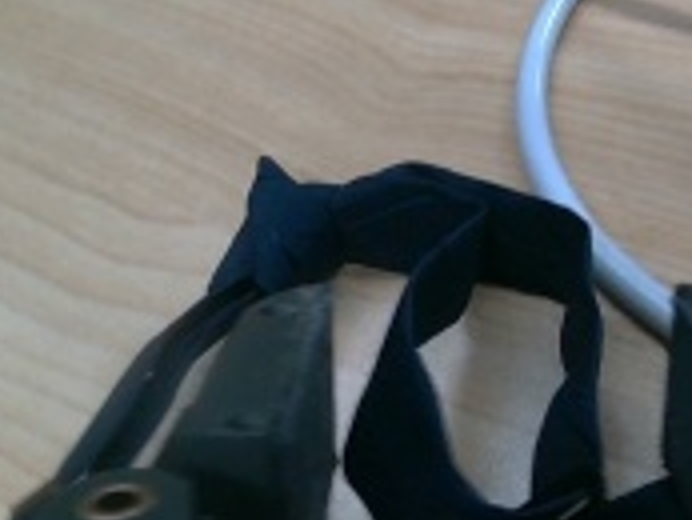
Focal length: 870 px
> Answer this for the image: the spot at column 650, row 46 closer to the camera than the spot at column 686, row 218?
nope
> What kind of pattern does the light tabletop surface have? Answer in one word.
Woodgrain
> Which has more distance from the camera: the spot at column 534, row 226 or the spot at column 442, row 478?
Of the spot at column 442, row 478 and the spot at column 534, row 226, the more distant from the viewpoint is the spot at column 534, row 226.
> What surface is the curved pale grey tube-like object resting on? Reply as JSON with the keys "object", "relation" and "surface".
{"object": "curved pale grey tube-like object", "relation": "on", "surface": "light wooden surface"}
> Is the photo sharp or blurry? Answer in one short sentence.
The photo is somewhat blurry, with soft edges and little fine detail.
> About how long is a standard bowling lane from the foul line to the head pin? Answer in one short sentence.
It is about 18.3 metres, or 60 feet, long.
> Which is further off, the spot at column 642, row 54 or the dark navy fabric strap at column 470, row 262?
Between the dark navy fabric strap at column 470, row 262 and the spot at column 642, row 54, the one that lies farther from the camera is the spot at column 642, row 54.
